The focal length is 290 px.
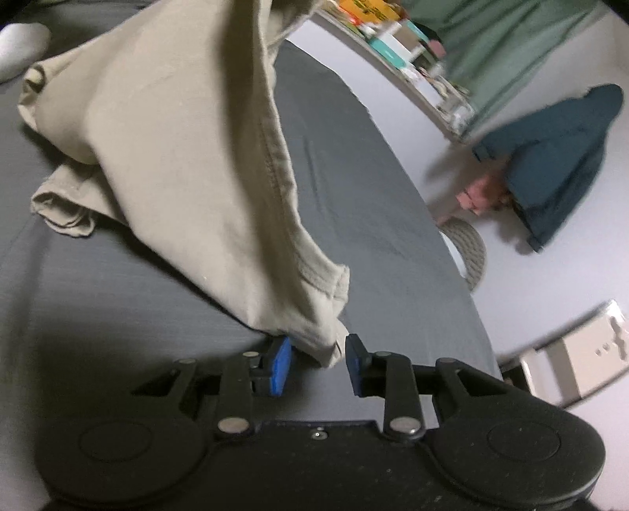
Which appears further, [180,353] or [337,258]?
[337,258]

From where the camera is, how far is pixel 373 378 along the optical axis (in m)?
0.10

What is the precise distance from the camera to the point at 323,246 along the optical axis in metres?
0.25

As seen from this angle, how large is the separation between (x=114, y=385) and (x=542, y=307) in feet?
5.42

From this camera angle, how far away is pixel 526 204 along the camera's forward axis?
1042 mm

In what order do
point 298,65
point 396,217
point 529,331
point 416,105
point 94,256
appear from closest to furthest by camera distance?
1. point 94,256
2. point 396,217
3. point 298,65
4. point 416,105
5. point 529,331

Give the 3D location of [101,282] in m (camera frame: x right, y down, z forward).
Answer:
(-0.110, 0.005, 0.118)

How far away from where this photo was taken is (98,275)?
118 millimetres

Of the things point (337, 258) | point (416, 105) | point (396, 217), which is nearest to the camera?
point (337, 258)

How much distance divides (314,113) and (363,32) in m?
0.73

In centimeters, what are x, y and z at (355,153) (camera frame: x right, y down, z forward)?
(5.4, -18.8, 43.8)

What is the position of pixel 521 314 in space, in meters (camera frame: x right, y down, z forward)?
(1.056, 0.222, 1.271)

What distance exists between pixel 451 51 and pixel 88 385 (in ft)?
5.92

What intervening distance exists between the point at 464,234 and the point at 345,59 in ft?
3.80

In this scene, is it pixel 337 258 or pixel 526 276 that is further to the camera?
pixel 526 276

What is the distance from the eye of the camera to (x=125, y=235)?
138 millimetres

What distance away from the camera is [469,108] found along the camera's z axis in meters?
1.06

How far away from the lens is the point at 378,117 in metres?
1.03

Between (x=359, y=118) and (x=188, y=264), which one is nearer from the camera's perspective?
(x=188, y=264)

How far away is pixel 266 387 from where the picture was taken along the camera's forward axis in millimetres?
95

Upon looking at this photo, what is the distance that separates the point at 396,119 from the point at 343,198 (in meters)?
0.96

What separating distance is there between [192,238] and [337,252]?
15.2 centimetres

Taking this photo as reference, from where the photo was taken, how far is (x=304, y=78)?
20.15 inches
